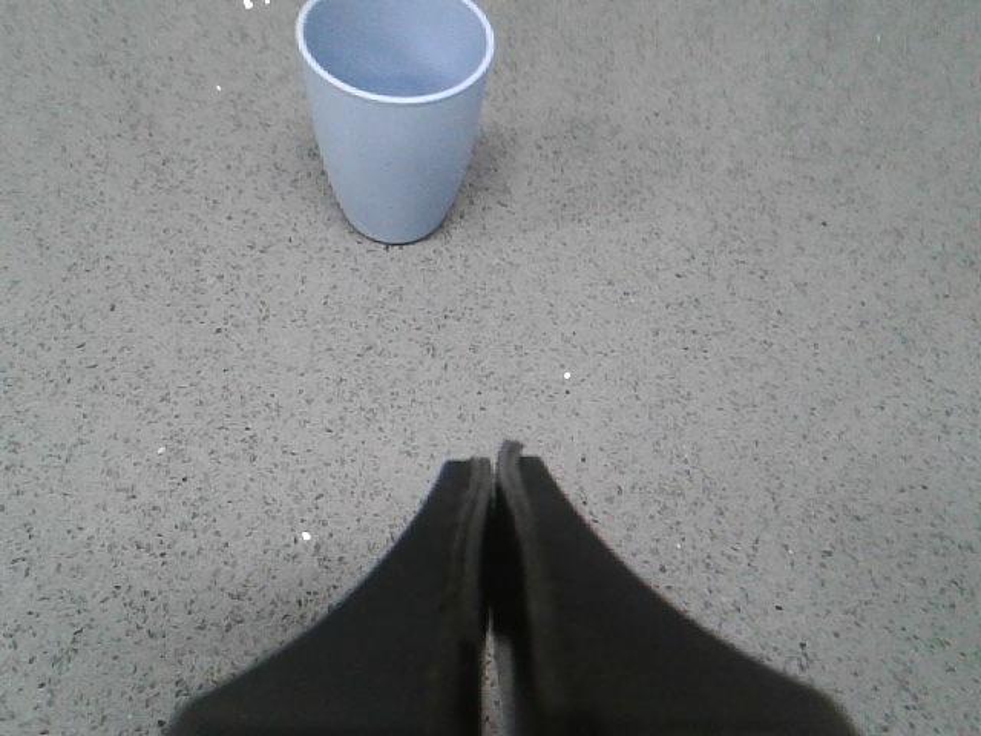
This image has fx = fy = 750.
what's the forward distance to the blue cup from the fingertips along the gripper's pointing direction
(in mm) 279
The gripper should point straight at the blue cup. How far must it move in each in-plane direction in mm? 41 to the left, 65 up
